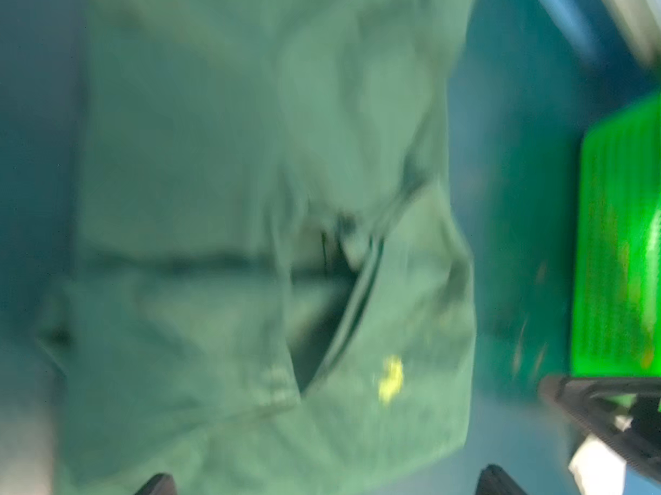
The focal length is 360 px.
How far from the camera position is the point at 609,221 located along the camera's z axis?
1.312ft

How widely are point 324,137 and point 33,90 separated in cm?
13.6

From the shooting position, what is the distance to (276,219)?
7.60 inches

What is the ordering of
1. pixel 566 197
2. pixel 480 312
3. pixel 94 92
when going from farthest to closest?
pixel 566 197 → pixel 480 312 → pixel 94 92

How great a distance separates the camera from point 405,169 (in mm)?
256

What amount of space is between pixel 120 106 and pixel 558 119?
1.483 ft

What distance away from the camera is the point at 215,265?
178 mm

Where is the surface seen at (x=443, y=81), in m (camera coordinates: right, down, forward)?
(0.089, -0.123, 0.295)

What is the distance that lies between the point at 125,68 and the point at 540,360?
1.436 feet

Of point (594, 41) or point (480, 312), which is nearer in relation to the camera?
point (480, 312)

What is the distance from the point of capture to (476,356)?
320 mm

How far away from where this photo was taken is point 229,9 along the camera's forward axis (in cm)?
18.9

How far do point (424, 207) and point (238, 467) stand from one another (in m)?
0.183

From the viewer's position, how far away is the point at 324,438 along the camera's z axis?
0.712 ft

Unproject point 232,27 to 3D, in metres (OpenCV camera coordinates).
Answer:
(-0.051, -0.105, 0.189)

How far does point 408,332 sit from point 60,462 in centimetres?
19.7

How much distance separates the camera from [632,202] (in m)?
0.381

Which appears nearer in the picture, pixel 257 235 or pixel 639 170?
pixel 257 235

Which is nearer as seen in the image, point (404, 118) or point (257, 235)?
point (257, 235)

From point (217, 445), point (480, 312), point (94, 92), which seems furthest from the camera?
point (480, 312)

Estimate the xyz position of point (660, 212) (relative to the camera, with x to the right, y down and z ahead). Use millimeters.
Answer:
(314, -30, 353)

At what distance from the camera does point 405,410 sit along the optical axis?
25.6 centimetres

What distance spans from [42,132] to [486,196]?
32.3 centimetres
